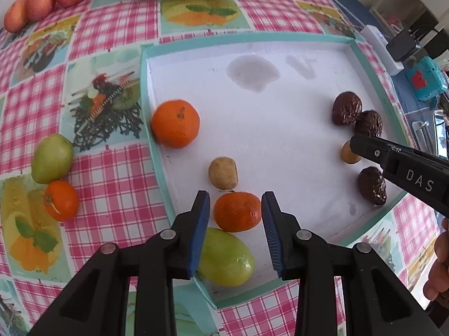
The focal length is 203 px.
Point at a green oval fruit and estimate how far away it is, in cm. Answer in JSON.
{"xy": [225, 256], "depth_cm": 12.0}
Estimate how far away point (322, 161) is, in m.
0.195
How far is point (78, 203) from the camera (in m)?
0.130
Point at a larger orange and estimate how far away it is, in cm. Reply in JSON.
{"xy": [175, 124], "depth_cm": 14.3}
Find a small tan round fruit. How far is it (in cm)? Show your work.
Location: (224, 172)
Opposite edges: (208, 173), (237, 173)
Size in the image = 237 - 208 = 29 px
Actual size ~ 2.3 cm
Depth = focal length * actual size / size in the image = 203 * 2.3 / 29 = 16.1 cm
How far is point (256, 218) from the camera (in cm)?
13.6
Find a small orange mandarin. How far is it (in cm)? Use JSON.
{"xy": [236, 211], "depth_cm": 13.3}
